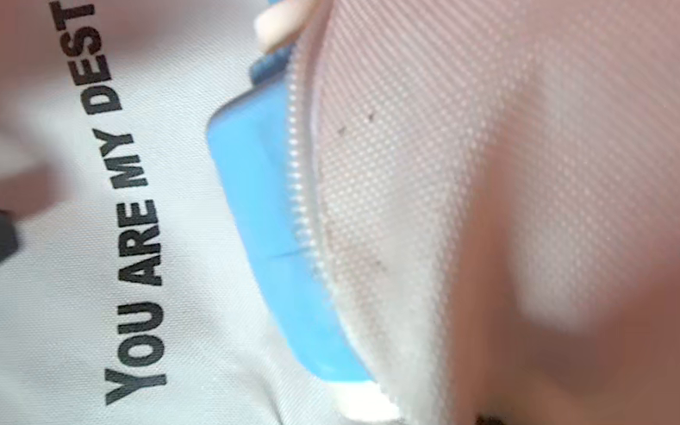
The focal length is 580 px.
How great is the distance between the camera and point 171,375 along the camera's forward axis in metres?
0.275

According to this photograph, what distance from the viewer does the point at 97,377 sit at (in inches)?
11.37

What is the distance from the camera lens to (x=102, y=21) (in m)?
0.239

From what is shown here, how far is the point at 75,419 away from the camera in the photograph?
0.975 ft

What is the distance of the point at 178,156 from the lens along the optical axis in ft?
0.782

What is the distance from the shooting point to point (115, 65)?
0.242 metres

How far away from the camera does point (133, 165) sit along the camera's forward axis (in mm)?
254

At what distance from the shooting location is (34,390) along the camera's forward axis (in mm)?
302
